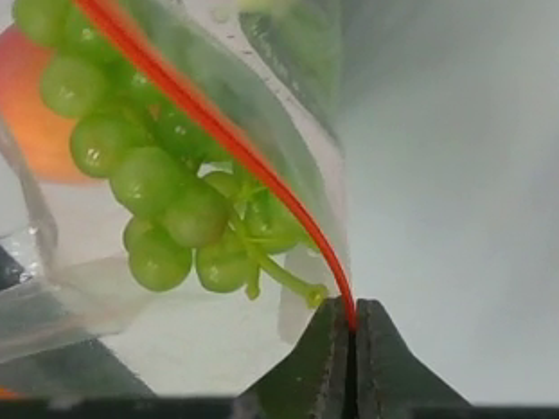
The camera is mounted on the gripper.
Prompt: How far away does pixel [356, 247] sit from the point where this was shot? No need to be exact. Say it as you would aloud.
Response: thirty-four centimetres

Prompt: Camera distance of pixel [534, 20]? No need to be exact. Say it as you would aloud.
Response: twenty-nine centimetres

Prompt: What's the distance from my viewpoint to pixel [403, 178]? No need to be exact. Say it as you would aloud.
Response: thirty-three centimetres

